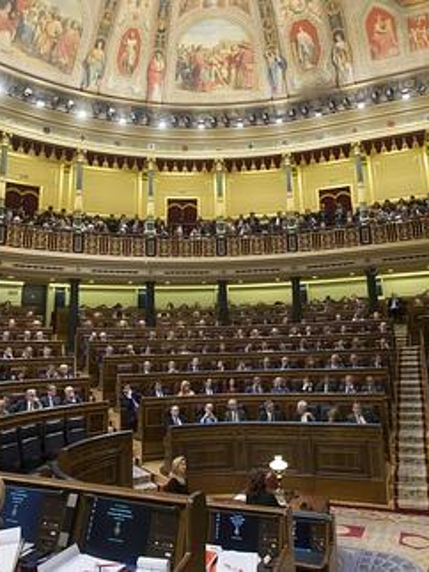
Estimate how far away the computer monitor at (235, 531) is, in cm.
255.7
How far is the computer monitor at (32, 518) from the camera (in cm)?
230.5
